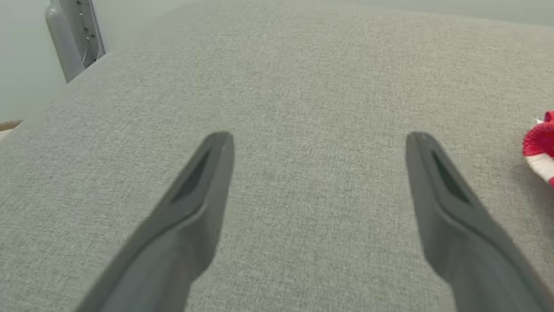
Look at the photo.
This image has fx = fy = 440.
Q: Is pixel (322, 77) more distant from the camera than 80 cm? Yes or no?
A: no
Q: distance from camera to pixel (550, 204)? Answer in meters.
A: 0.248 m
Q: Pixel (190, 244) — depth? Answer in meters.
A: 0.081 m
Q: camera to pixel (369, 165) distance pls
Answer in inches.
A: 10.9 in
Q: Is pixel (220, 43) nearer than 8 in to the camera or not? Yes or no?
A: no
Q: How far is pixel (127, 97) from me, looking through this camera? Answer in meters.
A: 0.354 m
